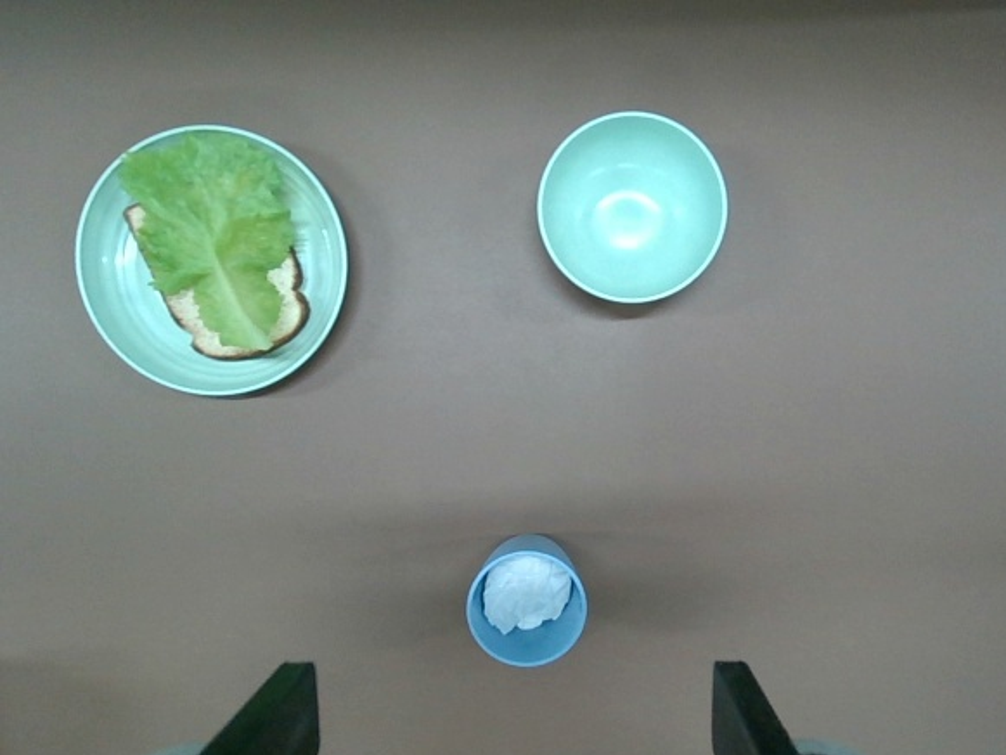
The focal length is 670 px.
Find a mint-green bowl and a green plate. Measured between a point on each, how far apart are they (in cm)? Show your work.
Mint-green bowl: pixel (632, 191), depth ≈ 51.3 cm
Green plate: pixel (128, 312), depth ≈ 50.4 cm
Offset in the image plane ≈ 39.3 cm
Depth offset = 51.3 − 50.4 = 0.9 cm
Straight-line distance = √(offset in the image plane² + depth offset²) = √(39.3² + 0.9²) = 39.3 cm
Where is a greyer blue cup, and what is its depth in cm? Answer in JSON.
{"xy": [532, 648], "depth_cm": 47.6}
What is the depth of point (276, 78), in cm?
51.1
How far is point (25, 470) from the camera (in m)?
0.524
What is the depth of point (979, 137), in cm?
53.0
